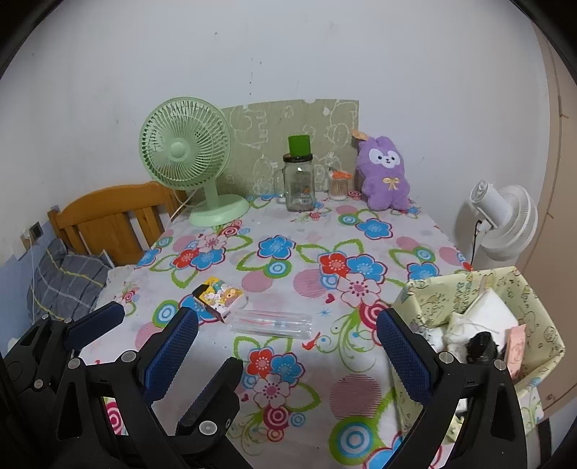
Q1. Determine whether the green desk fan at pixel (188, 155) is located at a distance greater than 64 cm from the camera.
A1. no

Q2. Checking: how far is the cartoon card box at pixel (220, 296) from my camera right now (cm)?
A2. 30 cm or so.

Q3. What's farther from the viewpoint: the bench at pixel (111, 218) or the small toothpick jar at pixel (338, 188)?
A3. The bench.

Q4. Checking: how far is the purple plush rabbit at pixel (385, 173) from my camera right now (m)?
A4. It's about 0.50 m away.

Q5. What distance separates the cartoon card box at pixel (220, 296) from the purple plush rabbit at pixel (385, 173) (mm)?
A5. I'd say 471 mm.

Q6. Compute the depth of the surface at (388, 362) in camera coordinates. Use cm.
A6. Maybe 22 cm.

